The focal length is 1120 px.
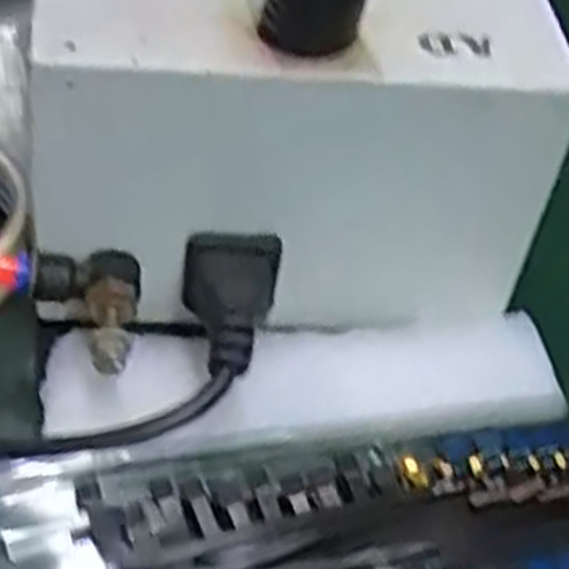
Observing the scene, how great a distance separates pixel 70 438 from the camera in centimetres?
30.9

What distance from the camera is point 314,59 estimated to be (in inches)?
11.53

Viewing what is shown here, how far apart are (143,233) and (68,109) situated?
5.2 cm

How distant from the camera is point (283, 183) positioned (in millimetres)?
320

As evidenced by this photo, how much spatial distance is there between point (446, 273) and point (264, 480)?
0.088 meters

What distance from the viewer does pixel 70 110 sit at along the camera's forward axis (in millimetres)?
292

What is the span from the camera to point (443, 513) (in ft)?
1.032

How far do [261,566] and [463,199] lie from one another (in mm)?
120

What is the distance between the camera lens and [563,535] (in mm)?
313

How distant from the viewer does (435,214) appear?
0.332m

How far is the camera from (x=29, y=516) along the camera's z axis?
303mm

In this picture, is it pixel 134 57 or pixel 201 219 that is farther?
pixel 201 219

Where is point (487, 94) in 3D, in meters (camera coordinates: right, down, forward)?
(0.055, -0.051, 0.303)

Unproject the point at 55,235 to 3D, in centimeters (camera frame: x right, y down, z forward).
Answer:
(-6.7, -1.5, 32.8)

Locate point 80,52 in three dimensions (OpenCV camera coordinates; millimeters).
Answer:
(-53, -60, 289)

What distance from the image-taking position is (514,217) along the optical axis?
336mm

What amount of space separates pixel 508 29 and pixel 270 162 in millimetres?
76

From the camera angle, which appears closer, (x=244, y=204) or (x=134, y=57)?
(x=134, y=57)

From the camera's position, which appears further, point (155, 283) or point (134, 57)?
point (155, 283)

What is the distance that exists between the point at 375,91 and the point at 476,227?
6.2cm

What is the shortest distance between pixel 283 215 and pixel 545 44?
0.088m
